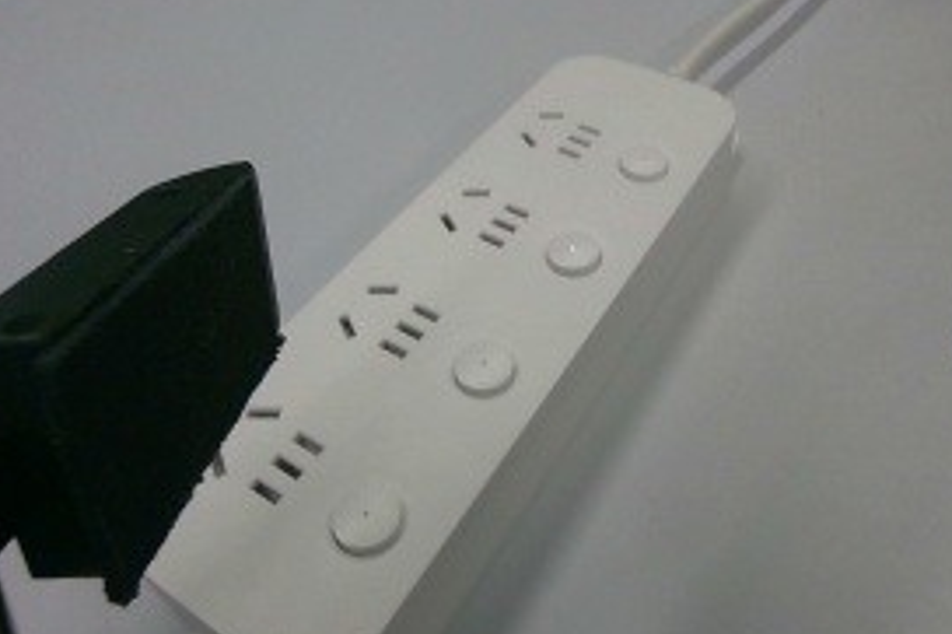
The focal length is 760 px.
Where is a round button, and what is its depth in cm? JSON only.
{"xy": [365, 520], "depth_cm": 15.1}
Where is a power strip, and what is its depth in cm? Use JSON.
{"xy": [435, 380], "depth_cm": 17.5}
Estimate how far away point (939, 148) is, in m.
0.275
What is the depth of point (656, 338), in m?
0.218
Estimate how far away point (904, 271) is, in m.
0.234
